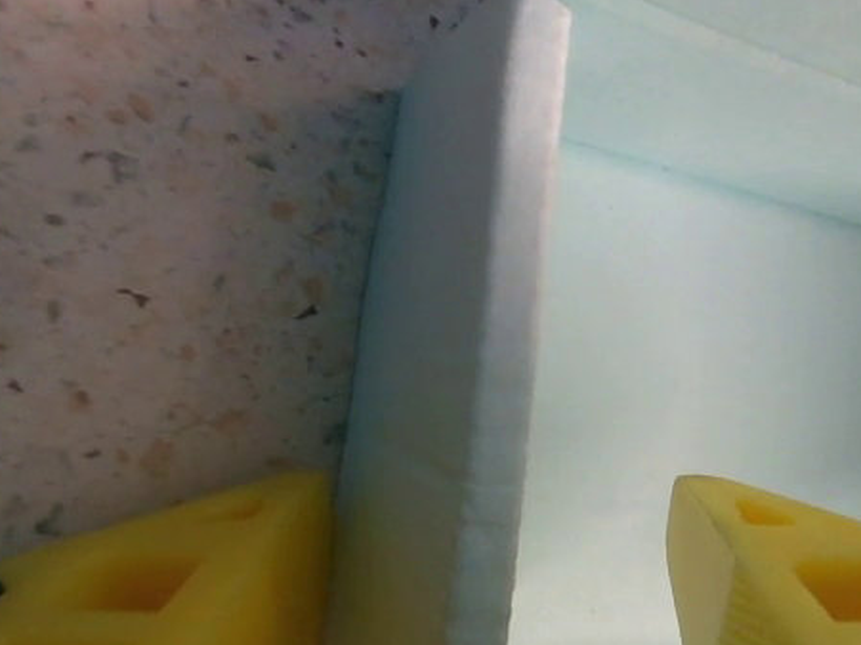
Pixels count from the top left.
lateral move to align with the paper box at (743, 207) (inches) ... 2 right
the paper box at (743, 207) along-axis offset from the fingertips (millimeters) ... 82
